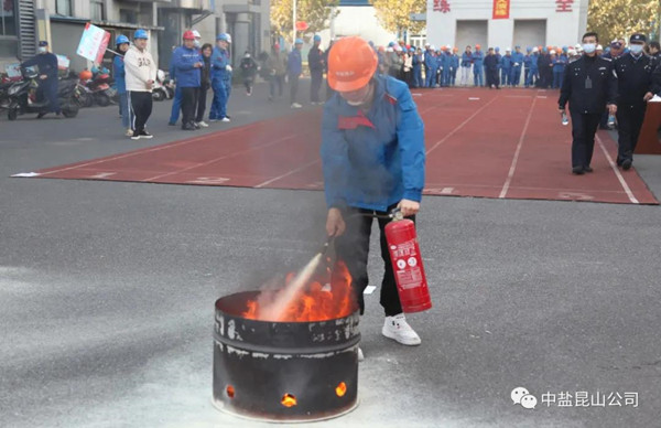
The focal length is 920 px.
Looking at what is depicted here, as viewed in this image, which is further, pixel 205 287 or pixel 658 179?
pixel 658 179

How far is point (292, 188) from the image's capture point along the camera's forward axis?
11672 mm

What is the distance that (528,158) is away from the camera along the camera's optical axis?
50.5 feet

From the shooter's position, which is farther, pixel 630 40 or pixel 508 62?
pixel 508 62

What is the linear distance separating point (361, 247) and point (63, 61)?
22.6 meters

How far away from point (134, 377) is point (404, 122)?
194 centimetres

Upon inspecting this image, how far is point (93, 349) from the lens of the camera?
5219mm

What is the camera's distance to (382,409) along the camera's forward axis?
14.3 ft

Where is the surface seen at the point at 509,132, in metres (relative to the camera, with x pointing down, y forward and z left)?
(-1.79, 20.23, -3.95)

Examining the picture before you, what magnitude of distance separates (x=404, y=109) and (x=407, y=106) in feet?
0.07

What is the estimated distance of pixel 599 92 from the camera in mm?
12797

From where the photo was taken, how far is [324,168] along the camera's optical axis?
5012mm

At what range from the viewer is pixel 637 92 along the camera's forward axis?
13.8 meters

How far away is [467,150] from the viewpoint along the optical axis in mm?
16516

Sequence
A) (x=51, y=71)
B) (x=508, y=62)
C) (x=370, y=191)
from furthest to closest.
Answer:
(x=508, y=62)
(x=51, y=71)
(x=370, y=191)

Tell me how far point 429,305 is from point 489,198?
6.38 metres

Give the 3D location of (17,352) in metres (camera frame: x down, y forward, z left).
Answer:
(0.78, 5.14, 1.76)

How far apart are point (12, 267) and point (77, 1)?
28632mm

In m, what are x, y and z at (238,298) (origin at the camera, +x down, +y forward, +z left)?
(0.41, 4.46, 0.45)

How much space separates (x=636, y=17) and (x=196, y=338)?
6403 cm

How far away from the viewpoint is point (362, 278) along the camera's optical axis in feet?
17.3

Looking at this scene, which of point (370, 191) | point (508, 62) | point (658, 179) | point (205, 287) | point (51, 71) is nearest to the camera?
point (370, 191)

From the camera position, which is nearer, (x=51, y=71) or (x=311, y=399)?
(x=311, y=399)
